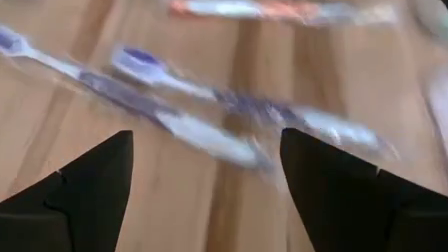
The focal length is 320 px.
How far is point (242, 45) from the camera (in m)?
0.228
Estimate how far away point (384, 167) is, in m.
0.203
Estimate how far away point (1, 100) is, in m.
0.170
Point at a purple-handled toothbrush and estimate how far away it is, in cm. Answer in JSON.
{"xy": [134, 61], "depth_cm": 19.6}
